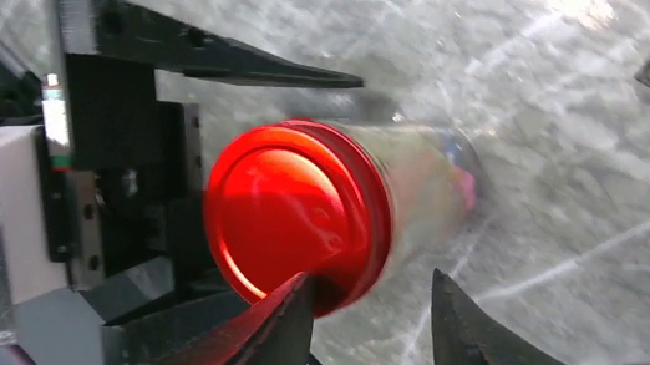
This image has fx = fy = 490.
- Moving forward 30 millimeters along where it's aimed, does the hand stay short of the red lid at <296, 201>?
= no
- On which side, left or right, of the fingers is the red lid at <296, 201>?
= left
